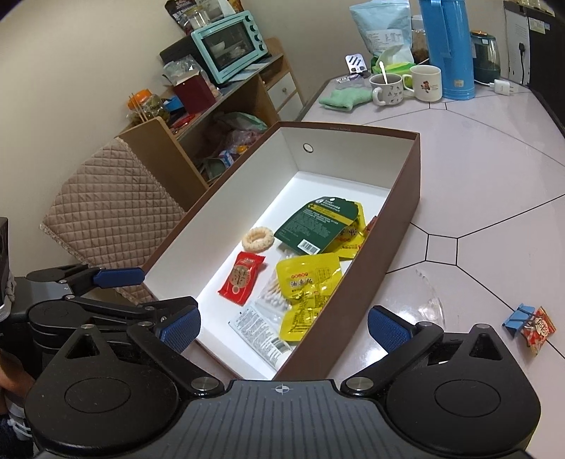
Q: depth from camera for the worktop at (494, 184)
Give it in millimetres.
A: 321 millimetres
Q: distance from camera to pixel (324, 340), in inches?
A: 8.6 inches
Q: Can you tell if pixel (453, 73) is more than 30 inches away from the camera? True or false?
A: false
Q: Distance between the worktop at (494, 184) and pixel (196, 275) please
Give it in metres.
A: 0.505 metres
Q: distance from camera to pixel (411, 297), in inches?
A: 11.1 inches
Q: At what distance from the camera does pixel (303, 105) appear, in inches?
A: 55.4 inches
